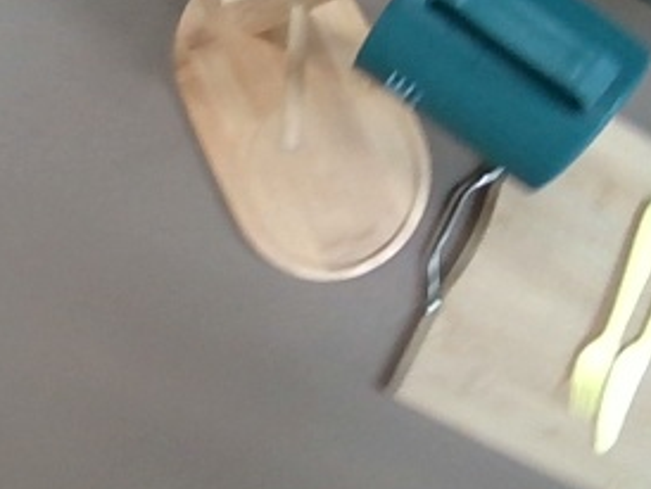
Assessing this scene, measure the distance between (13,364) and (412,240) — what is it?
0.278m

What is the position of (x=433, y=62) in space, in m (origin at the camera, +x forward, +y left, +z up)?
(0.381, -0.042, 0.073)

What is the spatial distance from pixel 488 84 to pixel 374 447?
0.343 metres

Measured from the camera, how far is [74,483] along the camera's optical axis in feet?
1.913

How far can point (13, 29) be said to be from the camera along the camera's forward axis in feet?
1.776

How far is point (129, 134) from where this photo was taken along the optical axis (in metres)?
0.573

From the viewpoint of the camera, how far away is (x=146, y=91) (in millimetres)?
573

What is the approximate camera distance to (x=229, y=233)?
1.974 ft

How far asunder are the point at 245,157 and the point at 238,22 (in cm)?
8.5

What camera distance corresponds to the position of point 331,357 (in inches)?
24.99

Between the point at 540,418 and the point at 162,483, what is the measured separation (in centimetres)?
26.7

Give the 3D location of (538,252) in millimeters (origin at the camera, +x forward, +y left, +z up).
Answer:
(660, -141, -5)

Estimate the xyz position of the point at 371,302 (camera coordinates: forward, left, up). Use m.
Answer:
(0.641, -0.029, -0.039)

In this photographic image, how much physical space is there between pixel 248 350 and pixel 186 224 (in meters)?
0.094

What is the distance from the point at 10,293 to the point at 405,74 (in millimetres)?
300

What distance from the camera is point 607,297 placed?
0.681 metres

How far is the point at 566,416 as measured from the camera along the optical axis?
2.237 feet

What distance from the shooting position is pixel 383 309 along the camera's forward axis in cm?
64.4
